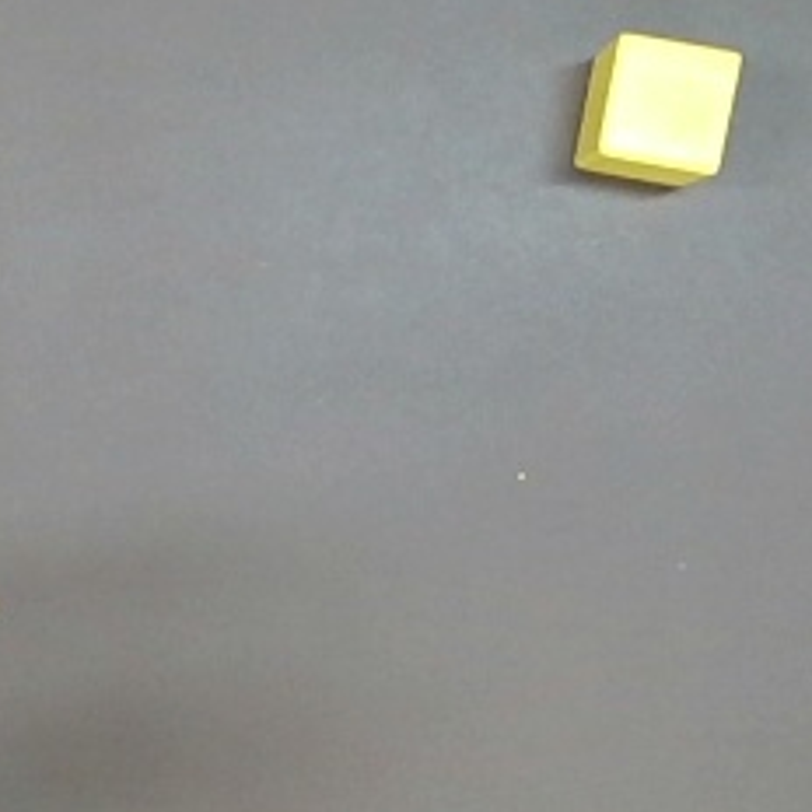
The yellow block sits 53 centimetres from the camera.
The real width of the yellow block is roughly 6 centimetres.
